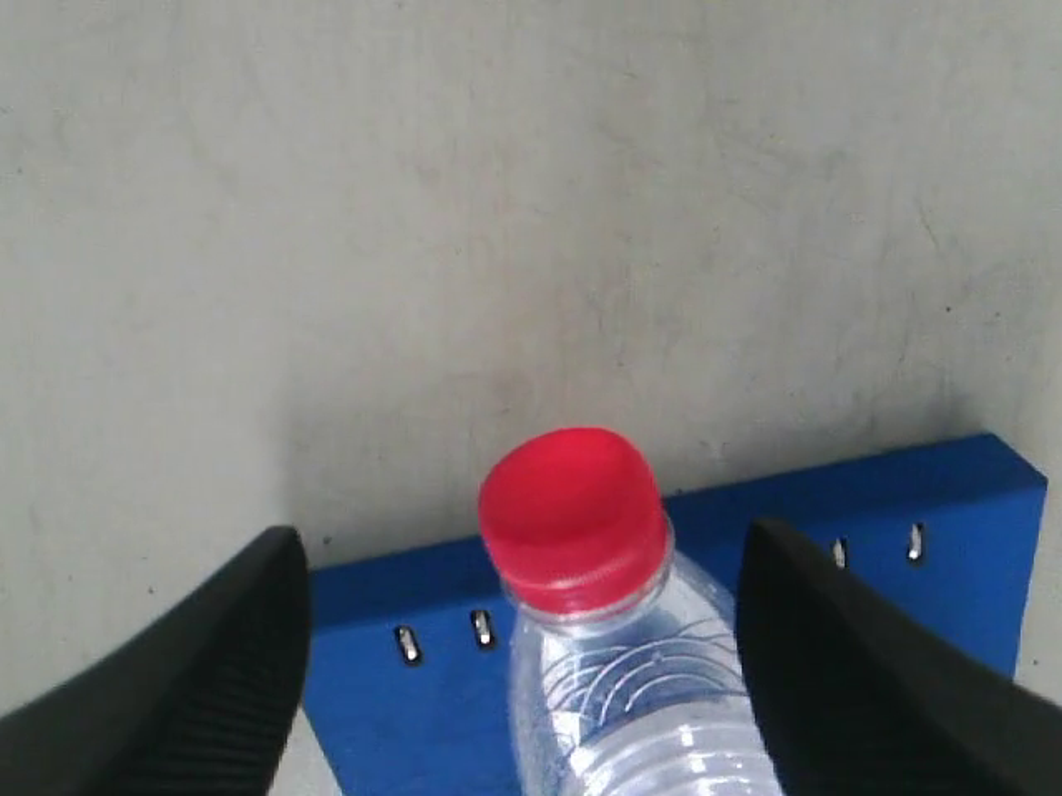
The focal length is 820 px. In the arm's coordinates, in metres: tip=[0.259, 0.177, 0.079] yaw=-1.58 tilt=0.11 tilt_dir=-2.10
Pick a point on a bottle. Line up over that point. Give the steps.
Bottle: pixel (628, 697)
Where the gripper would land: (488, 351)
Gap right in the image ≈ 0.022 m
Gap up in the image ≈ -0.043 m
Image right, in the arm's axes = (cos(yaw), sin(yaw)) = (cos(-1.58), sin(-1.58)) = (-0.009, -1.000)
Image up, in the arm's axes = (-sin(yaw), cos(yaw)) = (1.000, -0.009)
Move = gap right * image right + gap up * image up = 0.022 * (-0.009, -1.000) + (-0.043) * (1.000, -0.009) = (-0.043, -0.022) m
Goal = tip + move = (0.259, 0.177) + (-0.043, -0.022) = (0.216, 0.155) m
Distance to move = sqrt((-0.043)^2 + (-0.022)^2) = 0.048 m
Lined up already (within 0.02 m)? 0.048 >= 0.02, so no
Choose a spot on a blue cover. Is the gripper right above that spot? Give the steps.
Blue cover: pixel (404, 730)
Where the gripper would land: (488, 351)
Gap right in the image ≈ -0.023 m
Gap up in the image ≈ -0.098 m
Image right, in the arm's axes = (cos(yaw), sin(yaw)) = (cos(-1.58), sin(-1.58)) = (-0.009, -1.000)
Image up, in the arm's axes = (-sin(yaw), cos(yaw)) = (1.000, -0.009)
Move = gap right * image right + gap up * image up = -0.023 * (-0.009, -1.000) + (-0.098) * (1.000, -0.009) = (-0.098, 0.024) m
Goal = tip + move = (0.259, 0.177) + (-0.098, 0.024) = (0.161, 0.201) m
Distance to move = sqrt((-0.098)^2 + 0.024^2) = 0.101 m
Lined up (within 0.02 m)? 0.101 >= 0.02, so no
